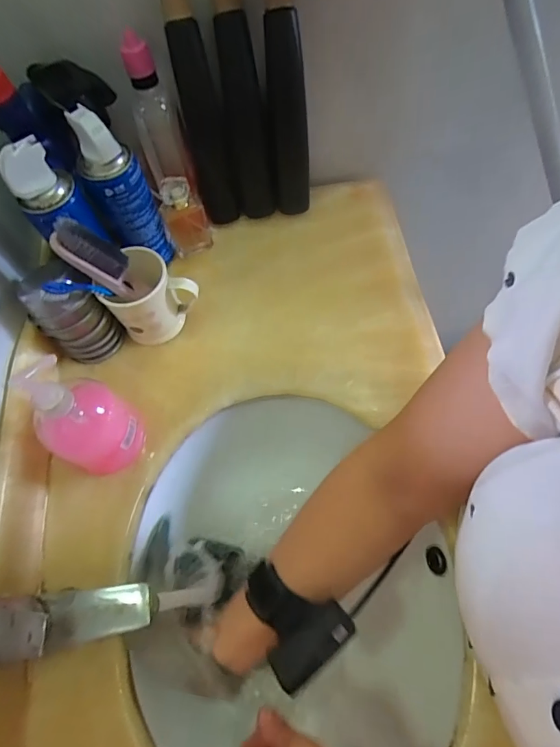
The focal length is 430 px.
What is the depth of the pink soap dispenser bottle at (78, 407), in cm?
43.6
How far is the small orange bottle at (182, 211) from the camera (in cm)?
57.2
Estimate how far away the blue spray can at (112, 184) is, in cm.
51.3
